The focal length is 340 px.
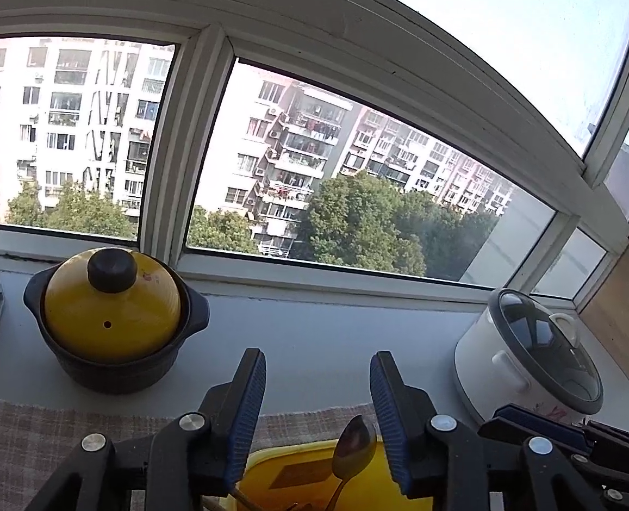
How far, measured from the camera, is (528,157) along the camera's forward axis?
0.500m

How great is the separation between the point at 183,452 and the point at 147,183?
15.49 inches

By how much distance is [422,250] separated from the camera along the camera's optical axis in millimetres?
659

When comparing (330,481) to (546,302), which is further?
(546,302)

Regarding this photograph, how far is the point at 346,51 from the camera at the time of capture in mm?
322

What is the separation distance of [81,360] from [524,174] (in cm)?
71.9

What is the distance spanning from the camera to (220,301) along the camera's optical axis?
0.466m

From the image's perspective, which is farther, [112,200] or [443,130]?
[443,130]

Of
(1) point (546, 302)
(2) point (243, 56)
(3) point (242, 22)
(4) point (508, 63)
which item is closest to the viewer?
(3) point (242, 22)

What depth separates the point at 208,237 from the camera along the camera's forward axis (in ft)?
1.605

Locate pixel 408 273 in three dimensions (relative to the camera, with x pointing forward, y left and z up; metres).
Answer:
(0.689, -0.197, -0.036)

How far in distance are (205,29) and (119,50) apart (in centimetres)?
11.9

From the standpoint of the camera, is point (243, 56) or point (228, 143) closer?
point (243, 56)

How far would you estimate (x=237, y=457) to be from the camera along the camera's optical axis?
0.074 metres

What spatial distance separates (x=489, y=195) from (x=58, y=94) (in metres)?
0.757

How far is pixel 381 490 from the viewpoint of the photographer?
0.697 ft

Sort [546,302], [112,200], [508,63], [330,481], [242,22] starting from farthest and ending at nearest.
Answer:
[546,302]
[508,63]
[112,200]
[242,22]
[330,481]

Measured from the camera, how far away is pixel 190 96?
32.0cm

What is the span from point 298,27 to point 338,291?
0.422 m

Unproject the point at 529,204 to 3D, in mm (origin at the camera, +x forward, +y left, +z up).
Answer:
(685, -516, 130)

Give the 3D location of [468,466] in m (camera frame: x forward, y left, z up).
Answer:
(0.058, -0.034, -0.046)

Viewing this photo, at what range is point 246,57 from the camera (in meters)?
0.330

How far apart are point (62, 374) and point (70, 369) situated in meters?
0.046
